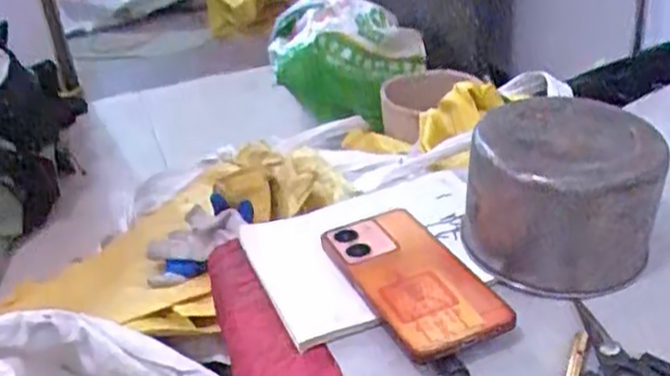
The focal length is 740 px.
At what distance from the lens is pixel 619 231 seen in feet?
1.594

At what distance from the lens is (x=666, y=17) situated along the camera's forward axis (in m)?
1.082

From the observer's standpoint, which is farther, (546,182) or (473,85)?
(473,85)

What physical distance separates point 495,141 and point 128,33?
839mm

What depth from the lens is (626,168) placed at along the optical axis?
0.472m

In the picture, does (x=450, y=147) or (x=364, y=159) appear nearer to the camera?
(x=450, y=147)

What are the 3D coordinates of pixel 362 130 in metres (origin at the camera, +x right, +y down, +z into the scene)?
(0.046, -0.098, 1.257)

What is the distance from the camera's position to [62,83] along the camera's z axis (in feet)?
4.043

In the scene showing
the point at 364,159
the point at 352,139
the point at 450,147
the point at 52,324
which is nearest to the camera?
the point at 52,324

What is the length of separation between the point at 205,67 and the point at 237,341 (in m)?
0.861

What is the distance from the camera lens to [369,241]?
1.777ft

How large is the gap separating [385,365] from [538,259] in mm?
134

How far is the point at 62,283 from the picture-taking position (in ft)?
3.318

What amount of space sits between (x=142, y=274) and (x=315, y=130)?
1.291ft

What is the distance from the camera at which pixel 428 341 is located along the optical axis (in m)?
0.462

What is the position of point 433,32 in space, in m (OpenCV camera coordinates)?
(0.162, -0.256, 1.220)

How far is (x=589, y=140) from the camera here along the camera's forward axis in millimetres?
492

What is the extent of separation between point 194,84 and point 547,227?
0.992 m

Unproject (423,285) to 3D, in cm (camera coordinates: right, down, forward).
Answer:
(5.9, 6.5, 49.4)

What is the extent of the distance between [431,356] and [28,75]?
852 millimetres

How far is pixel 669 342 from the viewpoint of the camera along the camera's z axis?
45.8cm

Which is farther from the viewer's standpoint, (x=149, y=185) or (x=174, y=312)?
(x=149, y=185)

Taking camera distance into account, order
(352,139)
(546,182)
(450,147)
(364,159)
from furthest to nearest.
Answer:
(352,139)
(364,159)
(450,147)
(546,182)
